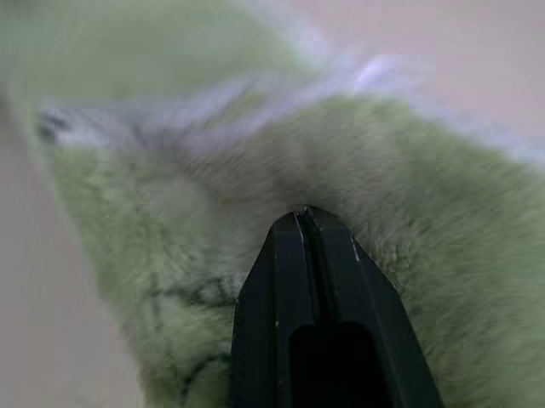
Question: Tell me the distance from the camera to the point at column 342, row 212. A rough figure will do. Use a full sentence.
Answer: Looking through the camera, the point at column 342, row 212 is about 91 mm away.

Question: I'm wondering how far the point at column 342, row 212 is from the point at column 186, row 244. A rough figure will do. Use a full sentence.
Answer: The estimated distance from the point at column 342, row 212 to the point at column 186, row 244 is 42 mm.

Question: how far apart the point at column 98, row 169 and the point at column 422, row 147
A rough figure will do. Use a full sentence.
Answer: The point at column 98, row 169 and the point at column 422, row 147 are 86 mm apart.

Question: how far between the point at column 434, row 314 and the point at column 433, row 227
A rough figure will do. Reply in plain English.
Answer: Straight-line distance, the point at column 434, row 314 to the point at column 433, row 227: 21 mm.

